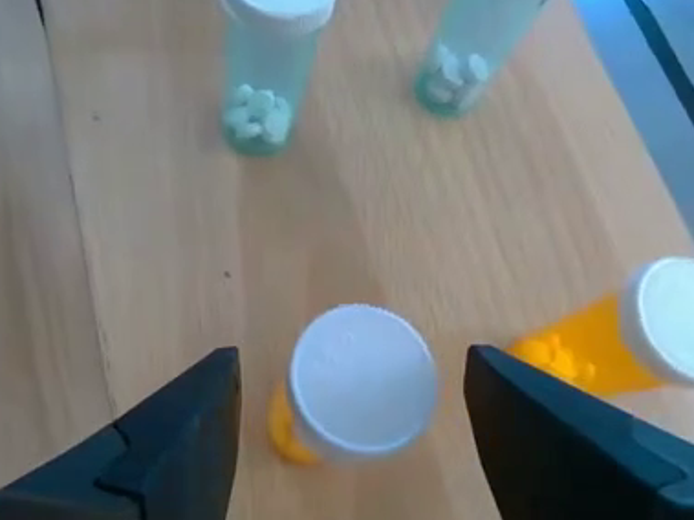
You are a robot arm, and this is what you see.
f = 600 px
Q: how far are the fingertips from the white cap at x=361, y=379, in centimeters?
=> 0.8 cm
